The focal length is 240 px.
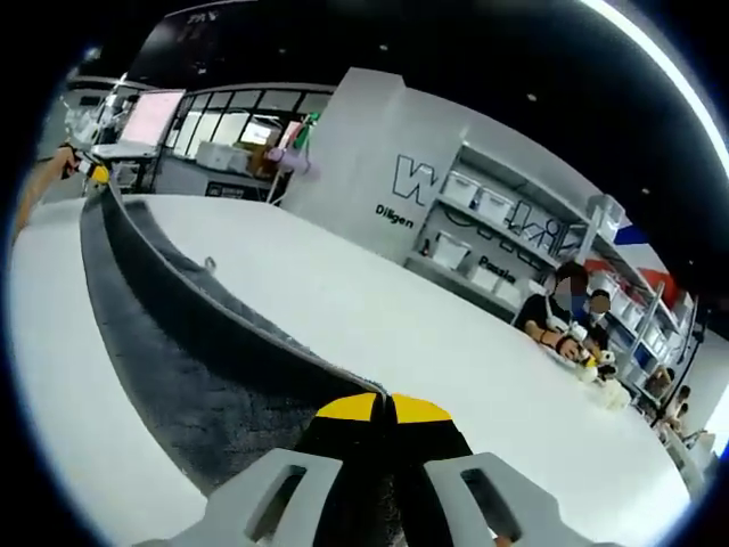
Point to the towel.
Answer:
(171, 332)

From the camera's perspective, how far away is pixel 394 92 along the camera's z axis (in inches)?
87.07

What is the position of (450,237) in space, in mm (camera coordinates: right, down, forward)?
(655, -426, 2091)

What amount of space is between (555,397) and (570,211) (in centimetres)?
215.2

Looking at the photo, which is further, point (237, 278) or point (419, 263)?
point (419, 263)

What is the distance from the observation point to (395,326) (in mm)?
446

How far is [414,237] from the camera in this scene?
2.622 m

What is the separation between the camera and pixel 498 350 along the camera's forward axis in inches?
22.11

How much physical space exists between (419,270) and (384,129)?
5.609 ft

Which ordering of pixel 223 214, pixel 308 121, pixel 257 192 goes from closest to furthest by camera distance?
1. pixel 223 214
2. pixel 308 121
3. pixel 257 192

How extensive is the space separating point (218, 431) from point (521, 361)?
67.6 centimetres

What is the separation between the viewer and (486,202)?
5.972 feet

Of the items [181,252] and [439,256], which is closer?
[181,252]

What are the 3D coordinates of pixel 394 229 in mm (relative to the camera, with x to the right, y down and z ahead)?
(187, -618, 2660)

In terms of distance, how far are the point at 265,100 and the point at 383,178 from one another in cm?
318.6

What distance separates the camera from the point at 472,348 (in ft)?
1.662

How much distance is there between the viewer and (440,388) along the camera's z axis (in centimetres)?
31.5

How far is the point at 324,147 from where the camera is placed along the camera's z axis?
2.498 m
